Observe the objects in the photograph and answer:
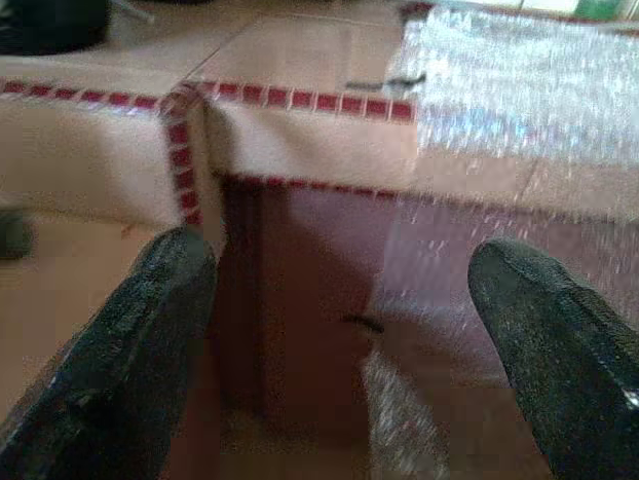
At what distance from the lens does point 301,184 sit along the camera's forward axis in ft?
1.296

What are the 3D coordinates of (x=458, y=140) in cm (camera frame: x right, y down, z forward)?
(10.9, -7.8, 32.0)

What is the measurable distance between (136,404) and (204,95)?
1.104 ft

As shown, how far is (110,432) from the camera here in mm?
56

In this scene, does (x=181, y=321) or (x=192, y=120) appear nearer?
(x=181, y=321)

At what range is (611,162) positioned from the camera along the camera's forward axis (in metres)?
0.314

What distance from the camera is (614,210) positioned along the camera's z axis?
33.9 cm

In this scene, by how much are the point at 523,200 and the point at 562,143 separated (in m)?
0.054

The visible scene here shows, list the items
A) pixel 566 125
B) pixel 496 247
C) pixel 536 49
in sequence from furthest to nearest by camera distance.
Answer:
pixel 536 49 → pixel 566 125 → pixel 496 247

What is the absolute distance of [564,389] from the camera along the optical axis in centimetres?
6.7

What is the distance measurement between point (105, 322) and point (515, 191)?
34.1cm

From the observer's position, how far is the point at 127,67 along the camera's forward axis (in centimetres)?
36.9

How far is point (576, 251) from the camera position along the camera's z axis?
1.275 ft

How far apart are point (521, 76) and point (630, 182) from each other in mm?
125

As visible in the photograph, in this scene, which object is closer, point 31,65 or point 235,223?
point 31,65

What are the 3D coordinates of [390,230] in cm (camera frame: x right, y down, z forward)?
(7.5, -1.0, 43.4)

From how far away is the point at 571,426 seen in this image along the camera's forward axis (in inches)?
2.59

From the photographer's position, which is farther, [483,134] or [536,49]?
[536,49]

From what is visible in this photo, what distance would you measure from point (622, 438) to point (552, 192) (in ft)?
1.056

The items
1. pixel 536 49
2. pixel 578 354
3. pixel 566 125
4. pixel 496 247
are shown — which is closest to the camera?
pixel 578 354

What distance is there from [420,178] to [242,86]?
0.173 m

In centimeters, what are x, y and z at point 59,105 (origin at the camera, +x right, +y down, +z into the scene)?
(-20.3, -10.5, 32.1)

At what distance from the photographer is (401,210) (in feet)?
1.355
